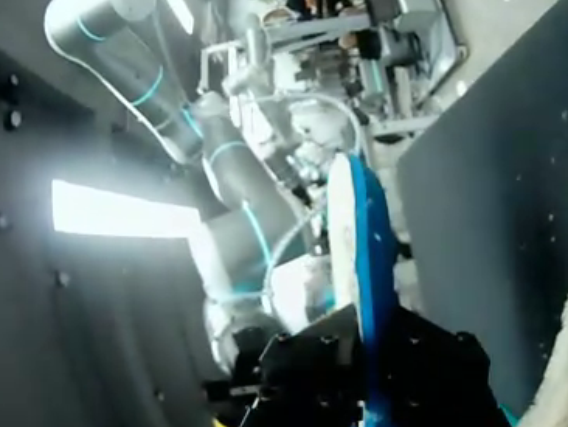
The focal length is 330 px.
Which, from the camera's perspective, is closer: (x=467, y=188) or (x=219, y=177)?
(x=467, y=188)

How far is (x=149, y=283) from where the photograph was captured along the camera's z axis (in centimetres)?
336.6

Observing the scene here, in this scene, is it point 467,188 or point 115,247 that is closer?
point 467,188

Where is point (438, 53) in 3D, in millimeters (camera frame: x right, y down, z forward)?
(864, -947, 1605)

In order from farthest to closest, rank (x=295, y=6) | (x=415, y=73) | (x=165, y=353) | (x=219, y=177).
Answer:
(x=165, y=353) > (x=295, y=6) > (x=415, y=73) > (x=219, y=177)

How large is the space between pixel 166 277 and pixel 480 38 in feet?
12.432

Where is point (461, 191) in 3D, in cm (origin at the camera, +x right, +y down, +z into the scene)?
(20.9, -2.4, 34.8)

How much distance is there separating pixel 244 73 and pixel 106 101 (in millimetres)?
2107

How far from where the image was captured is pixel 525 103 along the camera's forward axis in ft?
0.614

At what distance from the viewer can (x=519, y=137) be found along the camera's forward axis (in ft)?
0.680

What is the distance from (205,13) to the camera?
4894mm

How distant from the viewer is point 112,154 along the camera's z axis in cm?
287.7

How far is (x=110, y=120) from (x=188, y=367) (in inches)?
113.26

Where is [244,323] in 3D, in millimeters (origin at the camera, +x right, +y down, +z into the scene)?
(-52, 130, 376)

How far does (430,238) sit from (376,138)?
88.4 centimetres

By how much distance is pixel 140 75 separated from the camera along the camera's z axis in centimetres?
51.6

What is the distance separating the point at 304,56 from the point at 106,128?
2.493 m

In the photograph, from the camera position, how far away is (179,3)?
3.401 m

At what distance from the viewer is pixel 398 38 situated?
193.1cm

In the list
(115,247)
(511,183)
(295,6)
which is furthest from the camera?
(115,247)

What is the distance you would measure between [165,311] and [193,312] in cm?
63.3

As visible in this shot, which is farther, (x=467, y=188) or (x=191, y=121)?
(x=191, y=121)

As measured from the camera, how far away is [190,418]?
331.2 centimetres
